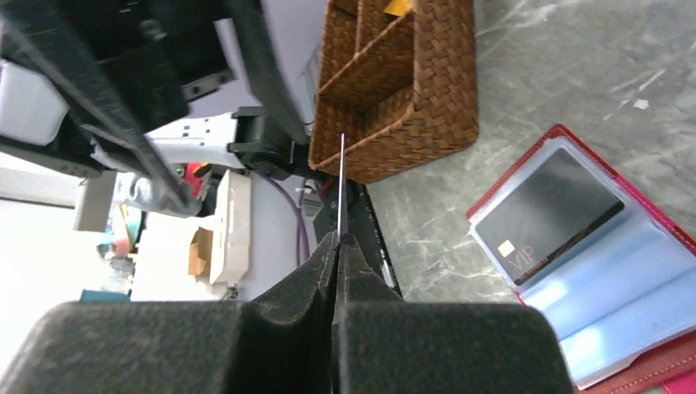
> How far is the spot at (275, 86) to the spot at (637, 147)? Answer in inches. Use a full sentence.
A straight line from the spot at (275, 86) to the spot at (637, 147) would be 8.8 in long.
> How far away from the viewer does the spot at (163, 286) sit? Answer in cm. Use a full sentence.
The spot at (163, 286) appears at a camera distance of 269.0 cm.
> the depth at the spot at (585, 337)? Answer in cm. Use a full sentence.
Looking through the camera, the spot at (585, 337) is about 21.3 cm away.
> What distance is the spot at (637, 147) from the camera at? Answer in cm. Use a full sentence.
From the viewpoint of this photo, the spot at (637, 147) is 21.9 cm away.
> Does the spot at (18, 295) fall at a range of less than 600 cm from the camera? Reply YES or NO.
YES
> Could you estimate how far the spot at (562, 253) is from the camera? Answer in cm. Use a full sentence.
The estimated depth of the spot at (562, 253) from the camera is 22.7 cm.
